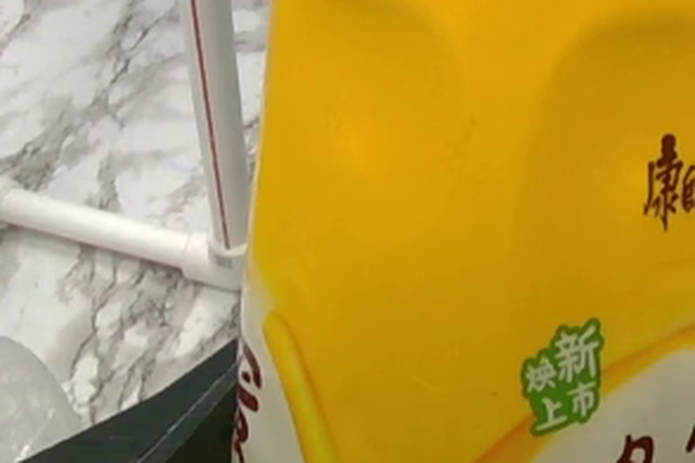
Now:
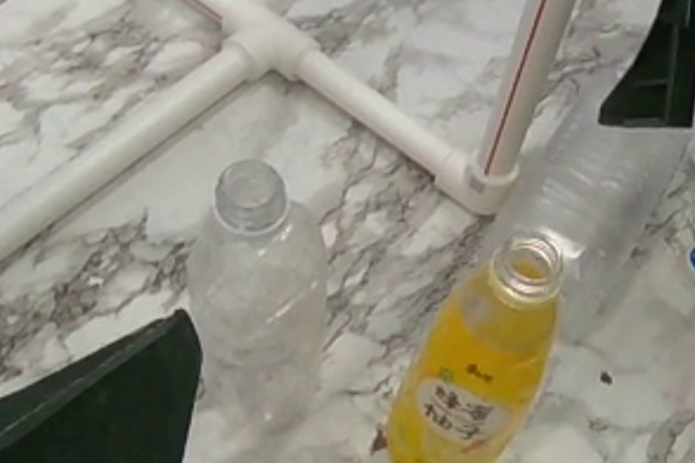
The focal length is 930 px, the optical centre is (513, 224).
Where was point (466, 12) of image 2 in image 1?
[168, 102]
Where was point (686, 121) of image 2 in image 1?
hidden
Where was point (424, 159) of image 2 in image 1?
[164, 256]
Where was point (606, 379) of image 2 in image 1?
hidden
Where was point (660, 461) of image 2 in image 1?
hidden
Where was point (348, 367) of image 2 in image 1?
out of view
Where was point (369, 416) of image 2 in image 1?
out of view
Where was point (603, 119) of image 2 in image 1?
hidden
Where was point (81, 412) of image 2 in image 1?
on the gripper
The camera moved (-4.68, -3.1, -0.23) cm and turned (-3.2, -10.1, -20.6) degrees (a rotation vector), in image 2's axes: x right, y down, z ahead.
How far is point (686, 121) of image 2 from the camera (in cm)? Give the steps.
Match in image 1: hidden, so can't triangulate
Depth ≈ 50.5 cm
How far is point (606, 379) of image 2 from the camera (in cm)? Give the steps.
Match in image 1: hidden, so can't triangulate
Depth ≈ 60.1 cm
